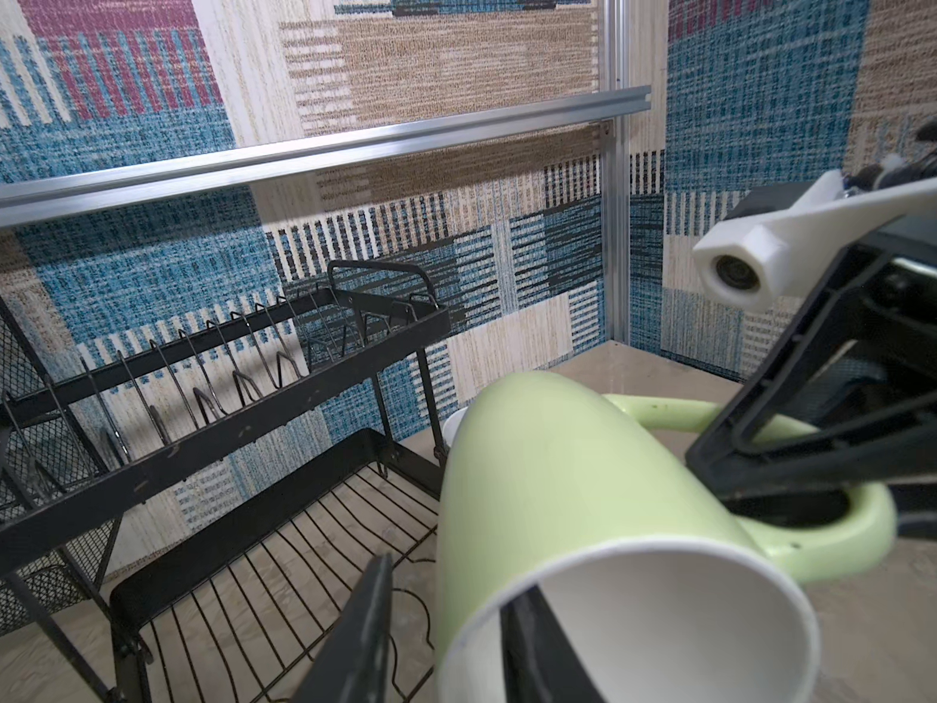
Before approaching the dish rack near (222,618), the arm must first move 21.2 cm left and 29.6 cm down.
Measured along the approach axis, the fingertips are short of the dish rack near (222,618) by 16.7 cm.
